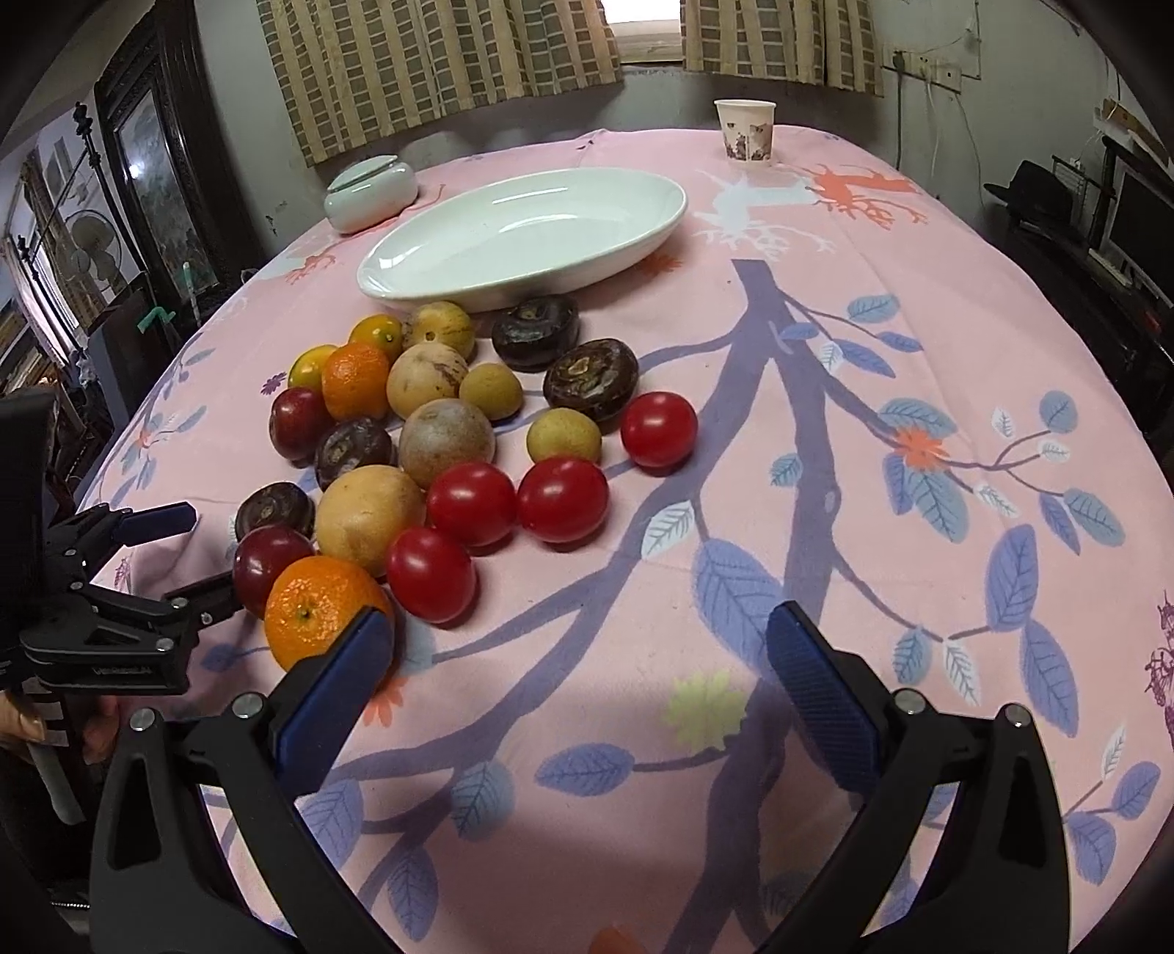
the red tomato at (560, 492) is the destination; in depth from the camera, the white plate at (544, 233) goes closer
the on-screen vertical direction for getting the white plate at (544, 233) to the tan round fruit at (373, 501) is down
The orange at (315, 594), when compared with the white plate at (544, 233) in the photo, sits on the left.
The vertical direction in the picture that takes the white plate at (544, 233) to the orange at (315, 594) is down.
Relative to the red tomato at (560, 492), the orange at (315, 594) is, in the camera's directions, 75 mm left, 31 mm down and 27 mm back.
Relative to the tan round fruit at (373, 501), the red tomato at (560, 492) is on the right in the image.
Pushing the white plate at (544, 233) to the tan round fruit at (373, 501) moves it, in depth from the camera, closer
